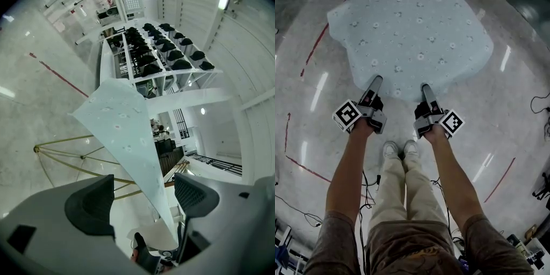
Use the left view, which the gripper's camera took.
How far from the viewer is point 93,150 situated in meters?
0.833

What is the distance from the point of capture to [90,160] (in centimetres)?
76.7

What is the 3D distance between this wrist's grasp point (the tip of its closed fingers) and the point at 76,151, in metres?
0.762

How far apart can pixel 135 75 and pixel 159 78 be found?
37.7cm

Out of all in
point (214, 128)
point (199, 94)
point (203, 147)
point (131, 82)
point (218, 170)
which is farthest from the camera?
point (203, 147)

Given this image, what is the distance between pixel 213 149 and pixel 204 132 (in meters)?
1.681

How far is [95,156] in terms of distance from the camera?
0.850 m

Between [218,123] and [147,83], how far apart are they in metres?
6.561

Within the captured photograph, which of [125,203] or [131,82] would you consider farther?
[125,203]

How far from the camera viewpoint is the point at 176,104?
3.908 feet

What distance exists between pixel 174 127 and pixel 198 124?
245.9 cm

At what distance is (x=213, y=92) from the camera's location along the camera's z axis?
103.8 centimetres

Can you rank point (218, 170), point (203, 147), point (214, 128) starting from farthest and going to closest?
1. point (203, 147)
2. point (214, 128)
3. point (218, 170)

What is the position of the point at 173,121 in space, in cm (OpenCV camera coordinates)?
(319.0, -141.3, 670.1)

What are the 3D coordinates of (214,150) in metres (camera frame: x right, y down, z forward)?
(6.449, 1.154, 5.129)

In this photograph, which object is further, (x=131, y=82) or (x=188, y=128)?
(x=188, y=128)

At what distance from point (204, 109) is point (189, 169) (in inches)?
190.88

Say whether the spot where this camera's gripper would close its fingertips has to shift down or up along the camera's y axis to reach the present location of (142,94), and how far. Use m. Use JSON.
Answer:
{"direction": "up", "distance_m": 0.717}

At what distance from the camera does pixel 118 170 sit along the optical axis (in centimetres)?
120.4

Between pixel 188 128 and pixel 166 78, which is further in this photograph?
pixel 188 128

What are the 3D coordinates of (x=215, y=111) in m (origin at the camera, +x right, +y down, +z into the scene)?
(5.568, -1.852, 4.207)

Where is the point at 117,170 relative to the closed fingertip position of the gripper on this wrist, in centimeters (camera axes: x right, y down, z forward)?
(-31.9, 43.7, 107.1)

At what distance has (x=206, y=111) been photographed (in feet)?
16.475

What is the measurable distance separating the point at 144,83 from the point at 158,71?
259mm

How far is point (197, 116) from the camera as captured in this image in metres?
6.259

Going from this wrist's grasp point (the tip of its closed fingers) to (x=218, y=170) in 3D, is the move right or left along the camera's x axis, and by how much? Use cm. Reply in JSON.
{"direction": "right", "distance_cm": 318.2}

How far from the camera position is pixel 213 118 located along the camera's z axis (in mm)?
4617
